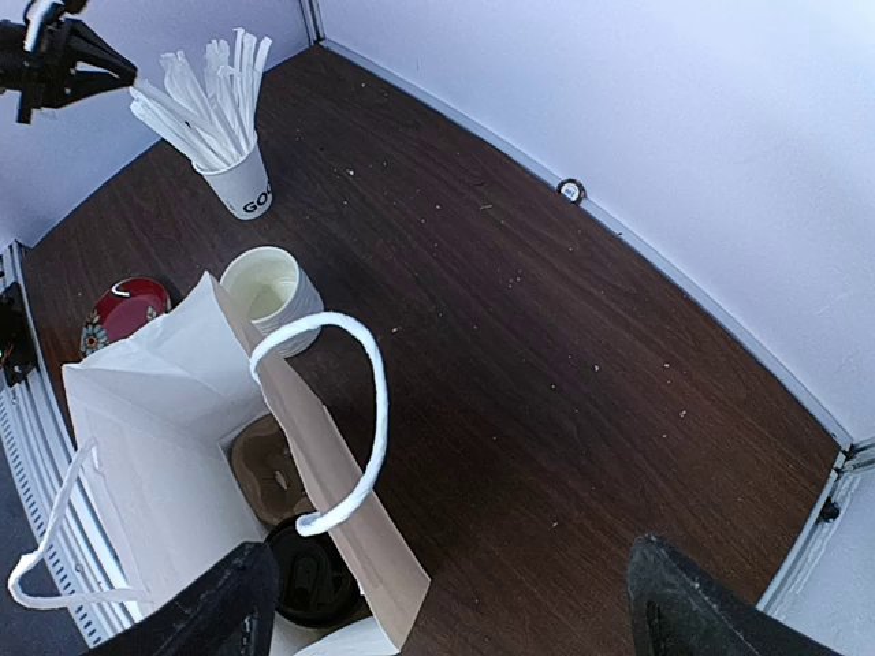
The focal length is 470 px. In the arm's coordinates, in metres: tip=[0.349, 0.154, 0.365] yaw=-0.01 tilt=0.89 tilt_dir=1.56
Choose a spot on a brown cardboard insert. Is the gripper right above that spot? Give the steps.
Brown cardboard insert: pixel (264, 472)
Spot straight below the gripper: (449, 552)
Gap right in the picture ≈ -0.177 m
Gap up in the picture ≈ 0.068 m
Picture right, in the arm's axes = (cos(yaw), sin(yaw)) = (cos(-0.01), sin(-0.01)) = (1.000, -0.010)
Picture up, in the arm's axes = (-sin(yaw), cos(yaw)) = (0.010, 1.000)
Move = gap right × picture right + gap up × picture up = -0.177 × (1.000, -0.010) + 0.068 × (0.010, 1.000) = (-0.176, 0.070) m
New position = tip + move = (0.349, 0.154) + (-0.176, 0.070) = (0.173, 0.224) m
Distance to move = √((-0.176)² + 0.070²) = 0.189 m
Lined up (within 0.02 m)? 0.189 ≥ 0.02, so no
